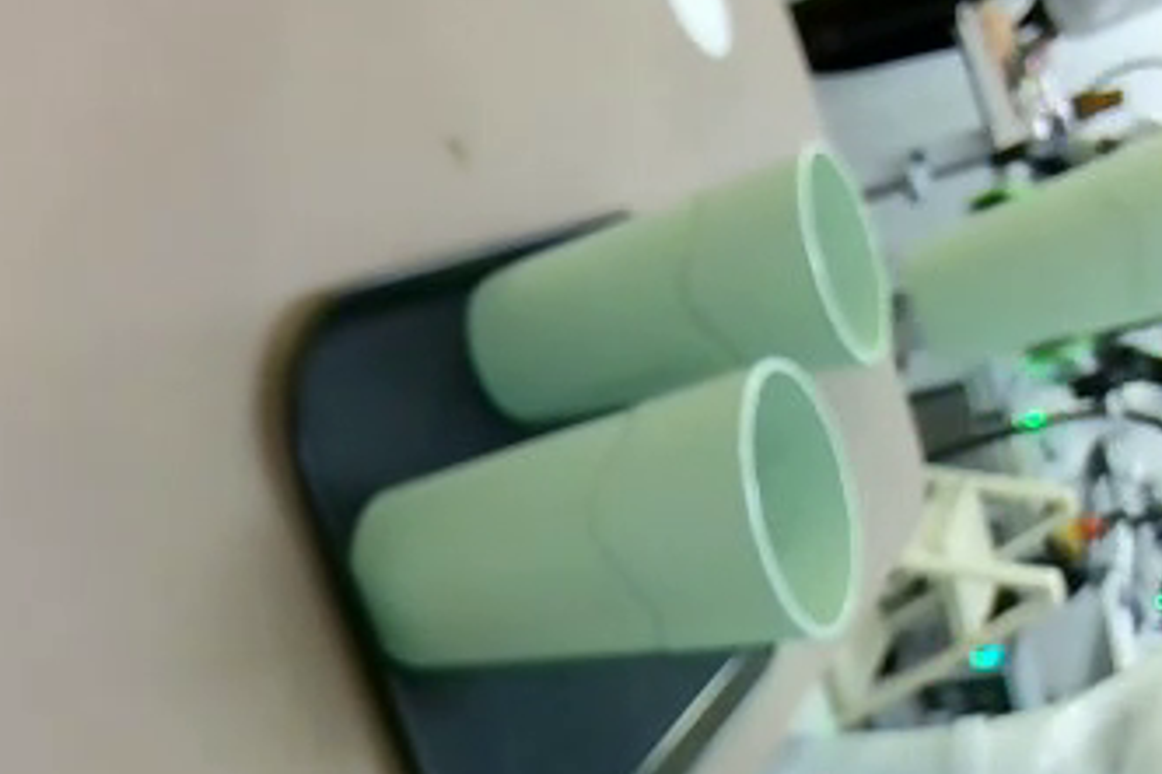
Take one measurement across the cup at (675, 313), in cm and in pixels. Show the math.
Actual size ~ 17.4 cm
Edge pixels: (480, 384), (876, 242)
Size in pixels = sqrt((876 - 480)**2 + (384 - 242)**2) = 421 px
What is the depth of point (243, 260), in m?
0.425
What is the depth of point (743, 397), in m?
0.367
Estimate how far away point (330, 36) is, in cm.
48.6
